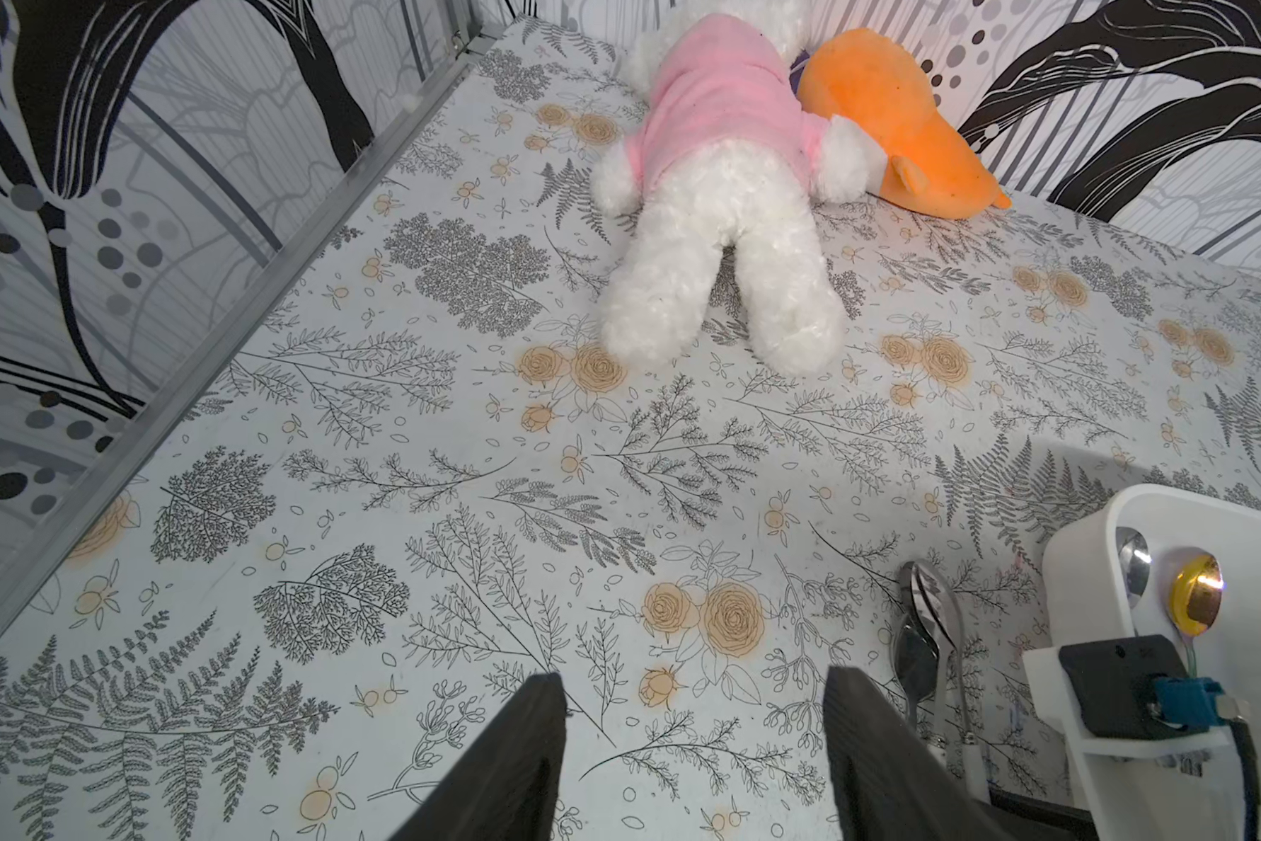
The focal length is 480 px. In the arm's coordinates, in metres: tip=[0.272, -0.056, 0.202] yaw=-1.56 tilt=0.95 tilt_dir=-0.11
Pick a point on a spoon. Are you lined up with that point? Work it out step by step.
Spoon: at (1134, 556)
Where the gripper would land, going straight down: (633, 684)
Offset right in the picture ~ 0.328 m
Offset up in the picture ~ 0.068 m
Picture right, in the arm's axes = (cos(yaw), sin(yaw)) = (cos(-1.56), sin(-1.56)) = (0.011, -1.000)
Picture up, in the arm's axes = (-sin(yaw), cos(yaw)) = (1.000, 0.011)
Move = offset right * picture right + offset up * picture up = 0.328 * (0.011, -1.000) + 0.068 * (1.000, 0.011) = (0.072, -0.327) m
Goal = tip + move = (0.272, -0.056) + (0.072, -0.327) = (0.344, -0.383) m
Distance to move = sqrt(0.072**2 + (-0.327)**2) = 0.335 m
Lined up (within 0.02 m)? 0.335 >= 0.02, so no
